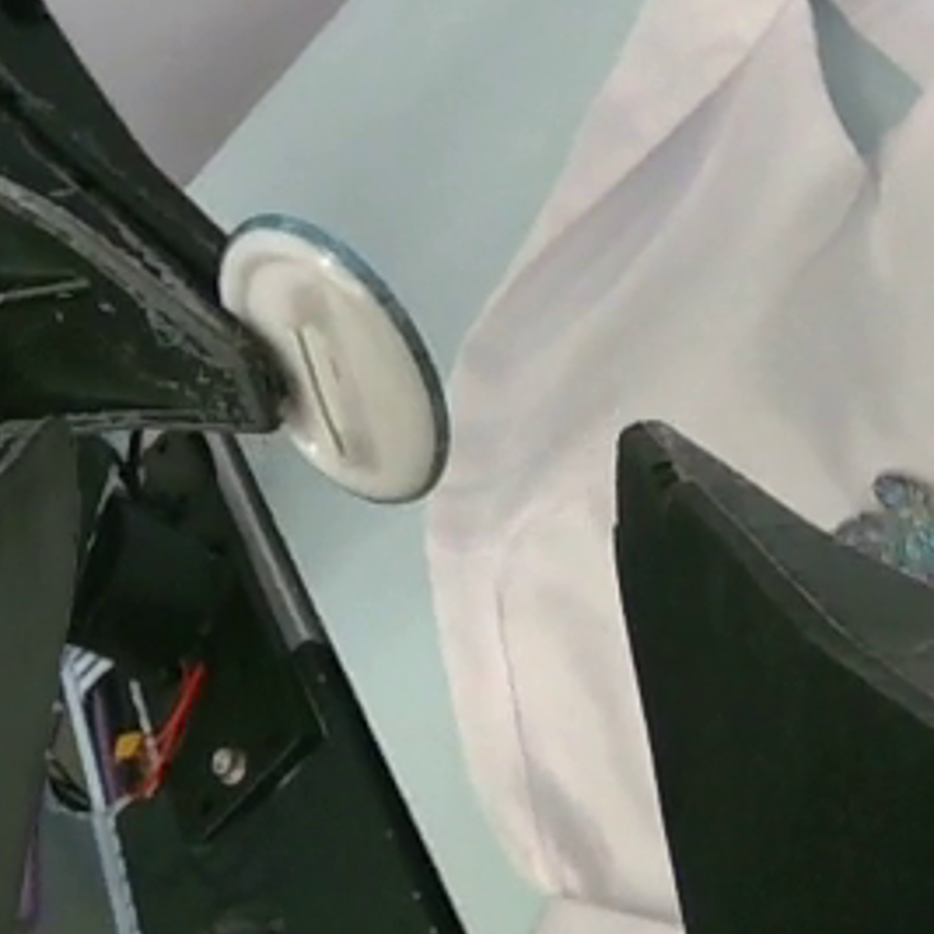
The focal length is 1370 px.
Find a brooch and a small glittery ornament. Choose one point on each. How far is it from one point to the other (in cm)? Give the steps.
Brooch: at (334, 358), depth ≈ 17.9 cm
Small glittery ornament: at (921, 529), depth ≈ 37.8 cm
Gap across the image ≈ 17.0 cm
Depth gap = 37.8 - 17.9 = 19.9 cm
Distance = √(gap across the image² + depth gap²) = √(17.0² + 19.9²) = 26.2 cm
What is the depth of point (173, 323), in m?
0.196
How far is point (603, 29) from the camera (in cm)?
58.8
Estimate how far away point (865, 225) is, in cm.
43.5
